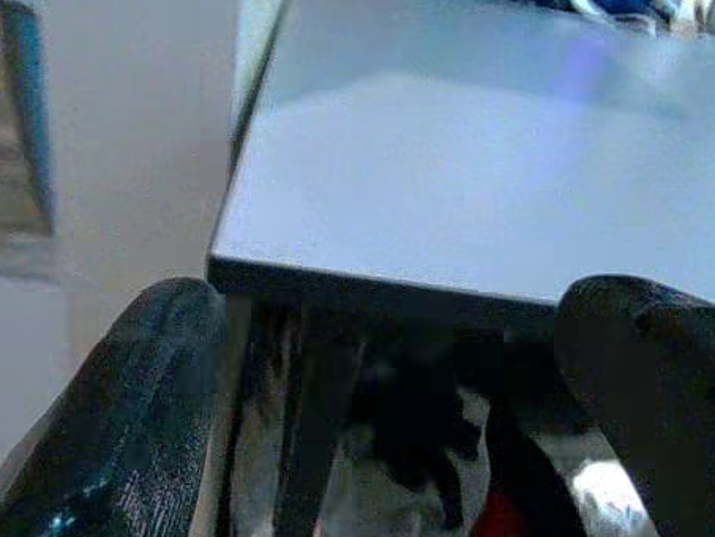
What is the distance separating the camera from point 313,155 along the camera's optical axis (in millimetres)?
323

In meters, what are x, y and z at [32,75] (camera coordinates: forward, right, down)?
(0.314, -0.161, -0.096)

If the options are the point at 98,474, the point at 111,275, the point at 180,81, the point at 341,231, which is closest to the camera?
the point at 98,474

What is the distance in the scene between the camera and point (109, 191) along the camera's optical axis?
349mm

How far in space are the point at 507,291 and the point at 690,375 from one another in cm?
17.7

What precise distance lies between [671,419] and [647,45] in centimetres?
78.4

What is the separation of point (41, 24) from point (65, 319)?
0.190m

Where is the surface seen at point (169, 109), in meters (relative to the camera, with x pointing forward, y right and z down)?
(0.322, -0.095, -0.080)

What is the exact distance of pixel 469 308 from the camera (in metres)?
0.247

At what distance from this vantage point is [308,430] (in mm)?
351

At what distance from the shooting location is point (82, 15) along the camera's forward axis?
0.970ft

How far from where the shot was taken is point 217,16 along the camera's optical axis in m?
0.297

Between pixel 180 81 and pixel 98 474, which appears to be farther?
pixel 180 81

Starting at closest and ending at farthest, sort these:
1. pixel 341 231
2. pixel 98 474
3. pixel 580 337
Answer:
pixel 98 474
pixel 580 337
pixel 341 231

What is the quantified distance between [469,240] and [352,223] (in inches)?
2.05

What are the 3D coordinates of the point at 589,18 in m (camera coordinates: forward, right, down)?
(0.825, 0.300, -0.324)

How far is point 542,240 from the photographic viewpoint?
293mm

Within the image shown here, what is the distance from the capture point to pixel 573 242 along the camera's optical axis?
0.297 metres

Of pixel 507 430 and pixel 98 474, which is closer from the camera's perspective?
pixel 98 474

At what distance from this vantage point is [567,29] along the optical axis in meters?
0.742

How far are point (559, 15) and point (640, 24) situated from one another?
0.127 m

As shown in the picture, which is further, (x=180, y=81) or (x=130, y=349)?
(x=180, y=81)

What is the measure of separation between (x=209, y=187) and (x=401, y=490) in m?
0.468
